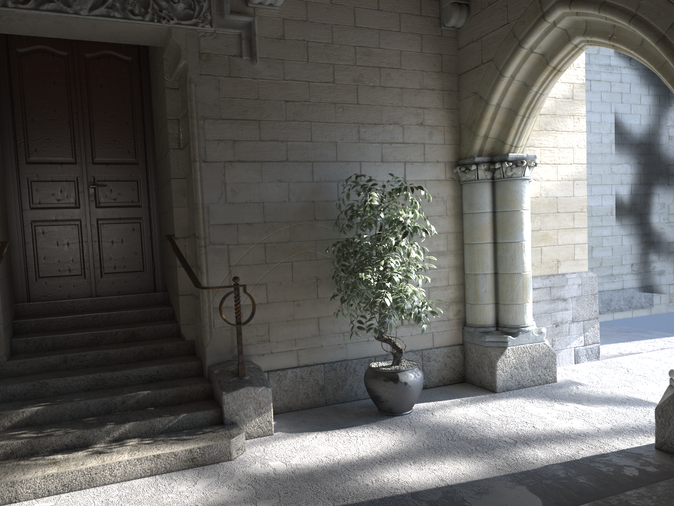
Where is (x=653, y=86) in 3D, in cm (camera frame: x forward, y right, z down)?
(502, 272, -166)

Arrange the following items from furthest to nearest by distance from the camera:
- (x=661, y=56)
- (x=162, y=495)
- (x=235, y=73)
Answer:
(x=235, y=73) > (x=661, y=56) > (x=162, y=495)

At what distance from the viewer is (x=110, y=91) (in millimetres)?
4595

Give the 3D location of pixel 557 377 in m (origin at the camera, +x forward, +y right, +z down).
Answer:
(4.64, 1.75, 0.77)

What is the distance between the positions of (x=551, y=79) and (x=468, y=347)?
2011mm

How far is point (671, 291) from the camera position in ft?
16.4

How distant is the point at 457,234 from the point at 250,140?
1.76 m

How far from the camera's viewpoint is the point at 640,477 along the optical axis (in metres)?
2.74

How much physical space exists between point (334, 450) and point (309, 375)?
879 mm

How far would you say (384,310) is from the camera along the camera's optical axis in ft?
11.5

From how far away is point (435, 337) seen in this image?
451cm

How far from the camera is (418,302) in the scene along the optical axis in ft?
12.1

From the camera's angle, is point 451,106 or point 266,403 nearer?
point 266,403

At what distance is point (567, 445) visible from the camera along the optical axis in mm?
3187

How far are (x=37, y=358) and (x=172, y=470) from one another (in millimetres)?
1359

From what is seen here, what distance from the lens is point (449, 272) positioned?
4.53 meters

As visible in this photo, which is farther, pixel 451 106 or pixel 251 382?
pixel 451 106

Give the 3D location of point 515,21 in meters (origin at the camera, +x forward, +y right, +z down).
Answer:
(3.85, 1.18, -1.71)

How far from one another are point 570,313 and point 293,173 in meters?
2.72

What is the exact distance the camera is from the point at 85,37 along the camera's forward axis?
372 cm

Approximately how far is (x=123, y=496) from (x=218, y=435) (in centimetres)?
62

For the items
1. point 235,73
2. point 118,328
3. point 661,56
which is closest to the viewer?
point 661,56

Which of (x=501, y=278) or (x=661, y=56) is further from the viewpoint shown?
(x=501, y=278)
